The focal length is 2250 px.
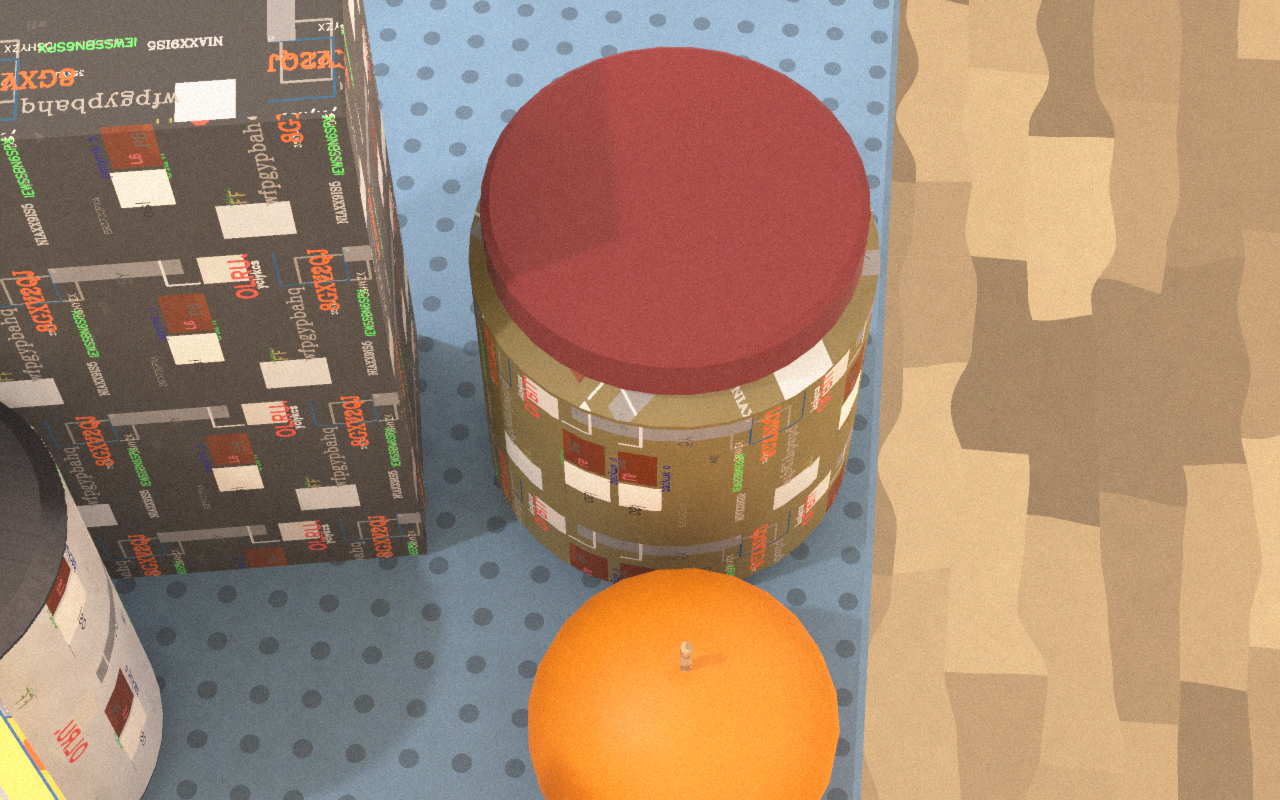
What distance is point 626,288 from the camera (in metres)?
0.461

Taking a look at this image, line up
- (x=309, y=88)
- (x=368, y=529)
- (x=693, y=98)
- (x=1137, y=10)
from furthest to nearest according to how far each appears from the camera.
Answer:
1. (x=1137, y=10)
2. (x=368, y=529)
3. (x=693, y=98)
4. (x=309, y=88)

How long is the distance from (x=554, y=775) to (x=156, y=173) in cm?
15.5

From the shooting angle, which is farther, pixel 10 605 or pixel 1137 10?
pixel 1137 10

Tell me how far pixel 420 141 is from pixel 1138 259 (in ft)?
3.341

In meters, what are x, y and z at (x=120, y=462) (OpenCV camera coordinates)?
(-0.115, 0.014, 0.496)

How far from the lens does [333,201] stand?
1.374 feet

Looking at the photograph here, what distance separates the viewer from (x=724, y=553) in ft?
1.717

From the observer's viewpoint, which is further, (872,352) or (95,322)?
(872,352)

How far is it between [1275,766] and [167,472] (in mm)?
1012

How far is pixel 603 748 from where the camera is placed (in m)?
0.465

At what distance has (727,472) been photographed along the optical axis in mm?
488

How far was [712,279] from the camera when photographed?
18.21 inches

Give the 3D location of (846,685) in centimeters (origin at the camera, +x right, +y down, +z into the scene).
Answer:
(4.9, 6.8, 53.2)

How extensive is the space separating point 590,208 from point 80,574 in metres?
0.128

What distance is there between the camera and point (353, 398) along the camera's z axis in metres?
0.481

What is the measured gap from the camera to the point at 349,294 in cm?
44.6

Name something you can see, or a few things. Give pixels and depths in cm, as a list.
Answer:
- jar (672, 311): 45.9 cm
